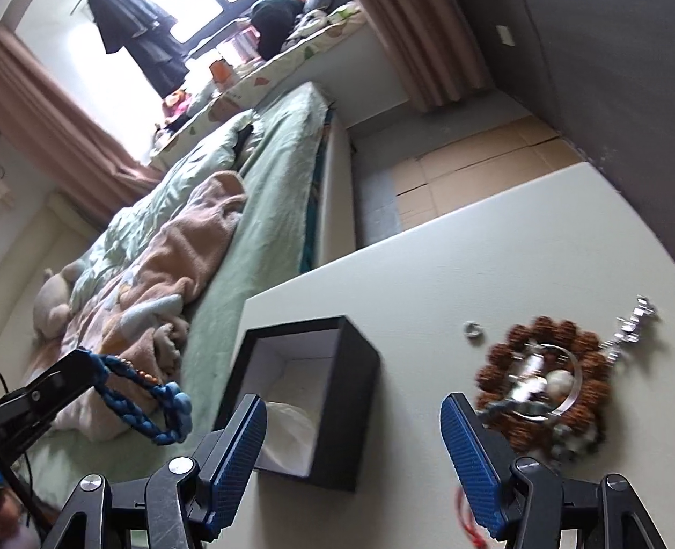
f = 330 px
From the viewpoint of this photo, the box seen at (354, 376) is 22 cm away.
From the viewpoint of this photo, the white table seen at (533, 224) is 25 cm away.
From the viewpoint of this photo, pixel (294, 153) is 82 cm away.
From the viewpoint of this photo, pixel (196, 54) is 142 cm away.
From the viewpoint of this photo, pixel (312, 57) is 140 cm away.
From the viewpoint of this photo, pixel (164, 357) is 40 cm away.
